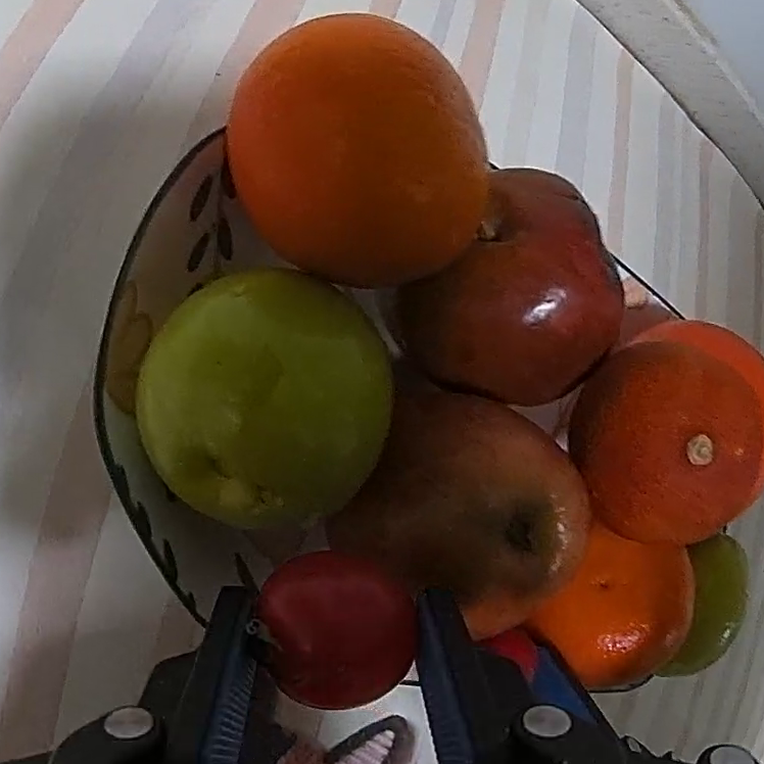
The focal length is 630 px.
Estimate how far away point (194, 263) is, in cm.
14.8
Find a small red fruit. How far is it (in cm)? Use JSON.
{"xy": [339, 630], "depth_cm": 10.9}
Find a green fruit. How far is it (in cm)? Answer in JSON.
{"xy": [263, 395], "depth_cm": 11.2}
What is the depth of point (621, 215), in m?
0.262
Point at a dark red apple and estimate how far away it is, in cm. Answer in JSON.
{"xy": [516, 288], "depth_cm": 14.0}
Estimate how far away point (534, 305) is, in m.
0.140
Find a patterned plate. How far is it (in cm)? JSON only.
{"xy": [120, 360], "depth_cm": 12.9}
